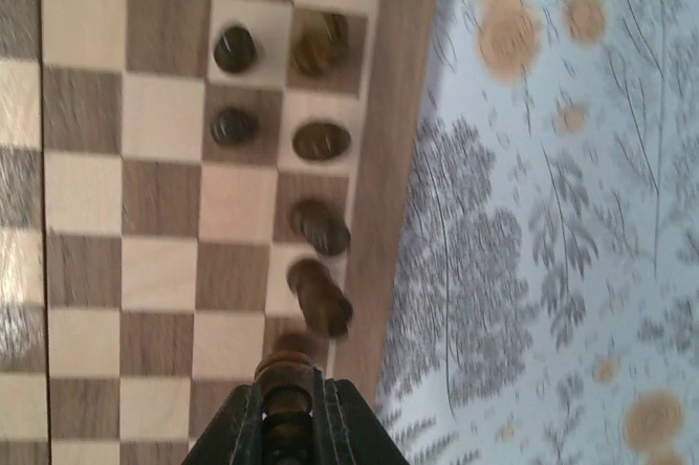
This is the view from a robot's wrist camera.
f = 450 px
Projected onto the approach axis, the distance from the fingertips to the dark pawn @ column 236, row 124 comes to 87 mm.
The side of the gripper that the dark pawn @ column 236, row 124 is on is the left.
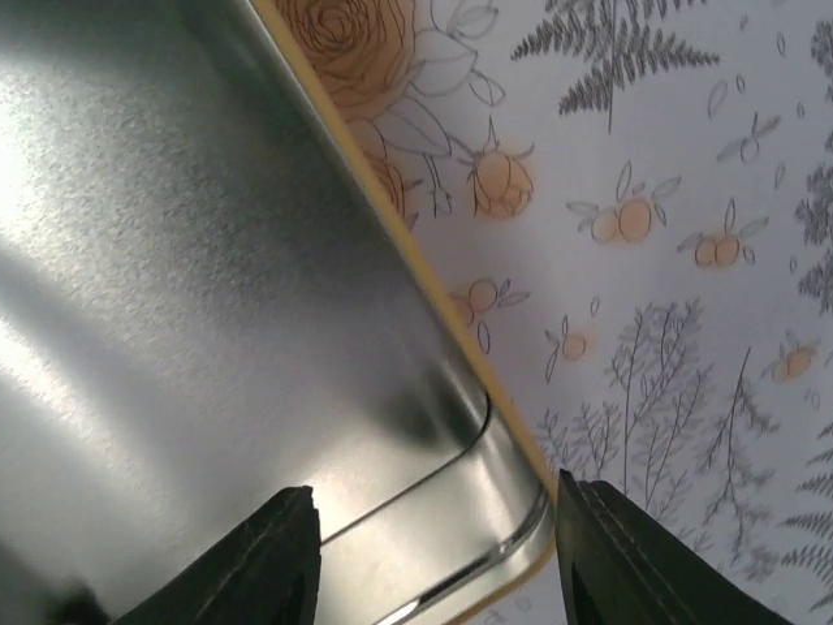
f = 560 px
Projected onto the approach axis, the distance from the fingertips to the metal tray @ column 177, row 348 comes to 55 mm.
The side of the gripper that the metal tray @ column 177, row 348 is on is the left.
